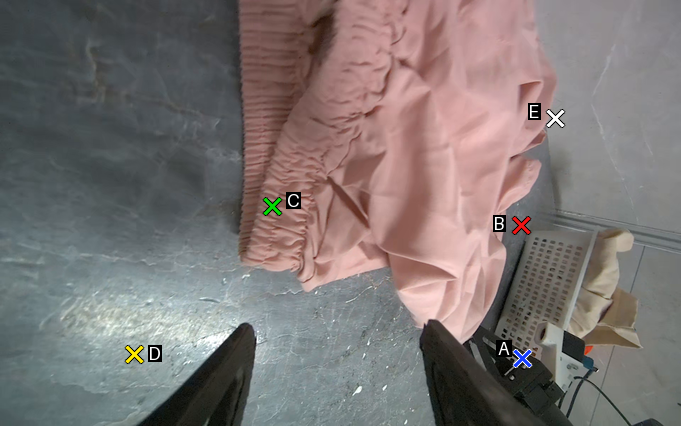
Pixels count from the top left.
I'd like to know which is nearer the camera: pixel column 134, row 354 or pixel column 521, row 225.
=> pixel column 134, row 354
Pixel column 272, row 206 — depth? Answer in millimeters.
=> 131
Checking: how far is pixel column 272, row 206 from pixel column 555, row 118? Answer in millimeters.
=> 602
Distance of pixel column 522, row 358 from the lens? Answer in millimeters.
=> 310
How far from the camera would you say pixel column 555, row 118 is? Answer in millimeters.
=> 475
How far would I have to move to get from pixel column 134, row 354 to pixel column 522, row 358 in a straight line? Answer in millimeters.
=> 408
